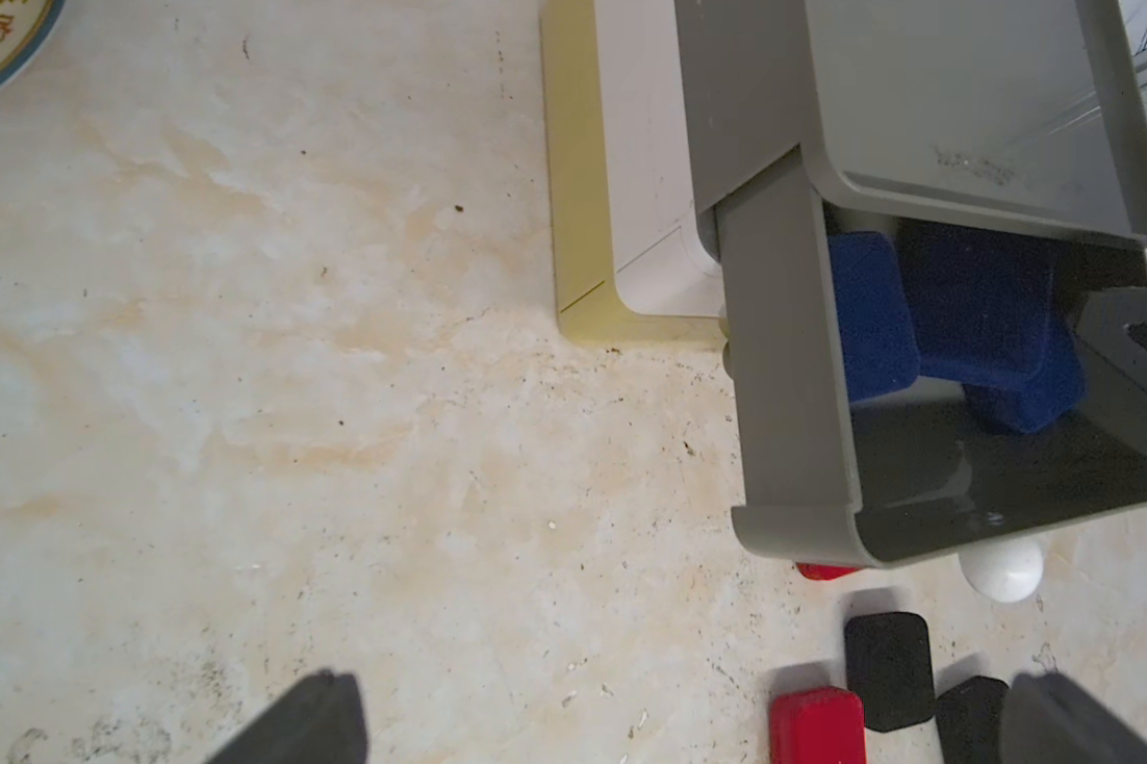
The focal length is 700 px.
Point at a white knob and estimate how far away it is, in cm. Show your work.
Location: (1010, 583)
Edge pixels: (965, 578), (1043, 563)
Span in pixels = √((1043 - 965)² + (578 - 563)²) = 79 px
True span ≈ 2.8 cm
Distance from the camera = focal length × true span / span in pixels = 700 × 2.8 / 79 = 24.8 cm
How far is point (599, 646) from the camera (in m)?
0.351
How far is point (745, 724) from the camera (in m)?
0.383
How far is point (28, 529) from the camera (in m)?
0.254
